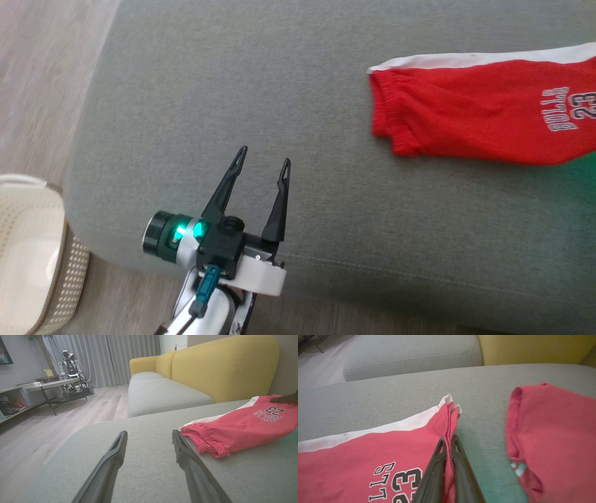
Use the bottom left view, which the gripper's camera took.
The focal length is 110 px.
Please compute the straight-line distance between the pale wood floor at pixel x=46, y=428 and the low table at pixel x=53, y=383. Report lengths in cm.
74.0cm.
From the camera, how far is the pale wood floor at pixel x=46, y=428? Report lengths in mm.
1391mm.
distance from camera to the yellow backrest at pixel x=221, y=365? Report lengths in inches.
26.2in.
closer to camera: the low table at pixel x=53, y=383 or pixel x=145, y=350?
The low table at pixel x=53, y=383.
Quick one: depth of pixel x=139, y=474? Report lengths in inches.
9.4in.
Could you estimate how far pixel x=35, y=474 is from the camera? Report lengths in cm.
76.4cm.
